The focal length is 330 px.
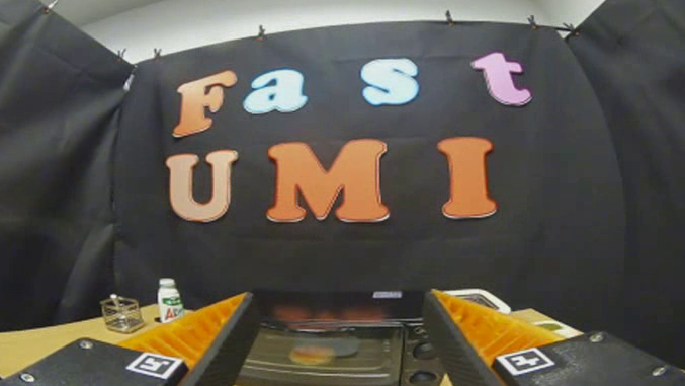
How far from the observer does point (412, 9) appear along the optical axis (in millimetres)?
1743

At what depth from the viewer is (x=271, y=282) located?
103.9 cm

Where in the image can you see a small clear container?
(122,313)

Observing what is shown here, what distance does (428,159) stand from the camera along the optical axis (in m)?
1.024

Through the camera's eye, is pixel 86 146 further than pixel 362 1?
No

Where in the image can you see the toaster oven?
(344,344)

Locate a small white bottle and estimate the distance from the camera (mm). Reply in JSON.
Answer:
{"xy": [170, 300], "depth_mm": 649}

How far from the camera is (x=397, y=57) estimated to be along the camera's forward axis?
1.087 meters

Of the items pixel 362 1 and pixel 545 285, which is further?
pixel 362 1

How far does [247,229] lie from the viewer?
107.3cm

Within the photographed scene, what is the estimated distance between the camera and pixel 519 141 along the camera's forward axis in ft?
3.255

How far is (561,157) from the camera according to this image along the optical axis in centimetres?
94.8

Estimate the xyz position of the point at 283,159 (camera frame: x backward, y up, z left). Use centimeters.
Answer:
(-108.1, 12.6, 19.5)

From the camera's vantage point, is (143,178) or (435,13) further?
(435,13)

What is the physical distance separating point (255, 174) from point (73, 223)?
75.4 cm

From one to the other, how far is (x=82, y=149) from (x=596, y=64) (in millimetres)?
2017

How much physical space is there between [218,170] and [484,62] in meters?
1.059

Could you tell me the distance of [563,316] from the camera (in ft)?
2.815

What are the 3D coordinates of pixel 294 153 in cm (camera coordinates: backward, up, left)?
(-107.9, 14.9, 15.7)

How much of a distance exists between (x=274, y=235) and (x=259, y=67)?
0.720 m
